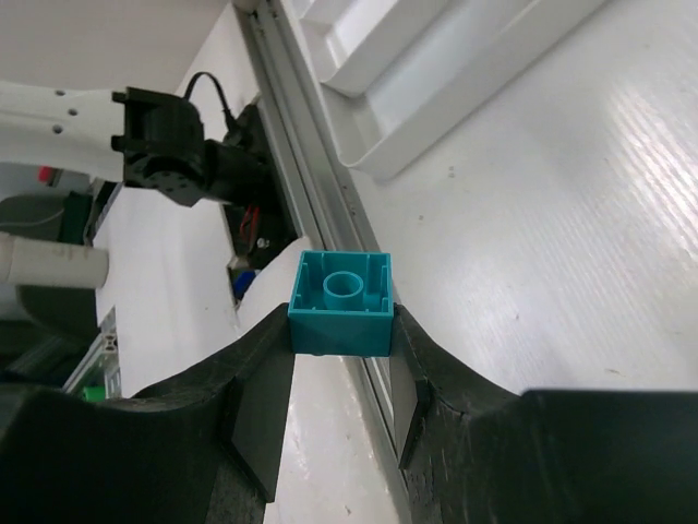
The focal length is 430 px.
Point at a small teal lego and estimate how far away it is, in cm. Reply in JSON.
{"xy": [340, 308], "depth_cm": 13.5}
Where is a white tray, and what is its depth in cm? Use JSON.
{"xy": [404, 68], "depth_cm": 35.3}
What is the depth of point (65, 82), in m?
0.63
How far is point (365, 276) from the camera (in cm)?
15.0
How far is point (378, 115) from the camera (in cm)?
36.8
